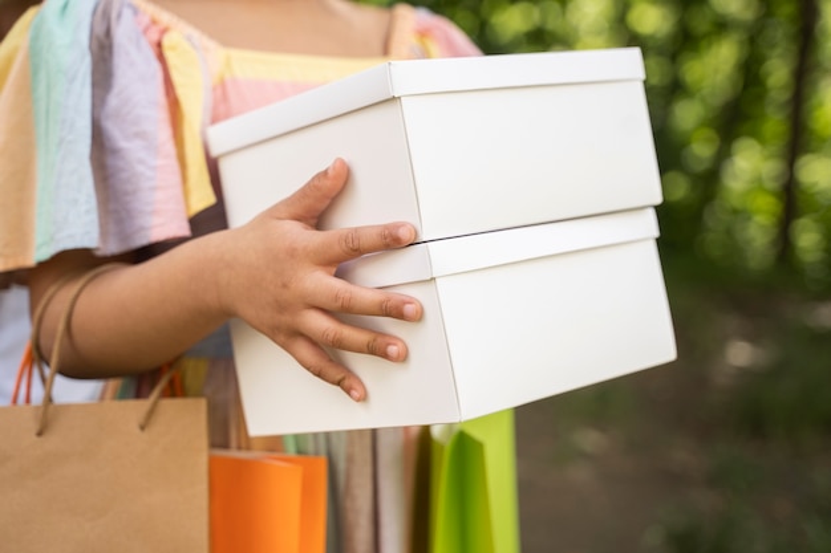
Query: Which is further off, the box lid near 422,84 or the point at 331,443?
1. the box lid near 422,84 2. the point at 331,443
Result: 2
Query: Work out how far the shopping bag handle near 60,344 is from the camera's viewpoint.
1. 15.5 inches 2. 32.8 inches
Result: 2
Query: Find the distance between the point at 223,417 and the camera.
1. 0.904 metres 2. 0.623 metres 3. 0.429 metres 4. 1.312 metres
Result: 1
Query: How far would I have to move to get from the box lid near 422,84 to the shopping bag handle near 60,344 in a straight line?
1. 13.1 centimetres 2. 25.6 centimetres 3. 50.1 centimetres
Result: 2
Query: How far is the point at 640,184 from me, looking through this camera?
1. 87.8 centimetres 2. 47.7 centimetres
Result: 1
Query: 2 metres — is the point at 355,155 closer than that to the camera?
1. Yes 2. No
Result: 1
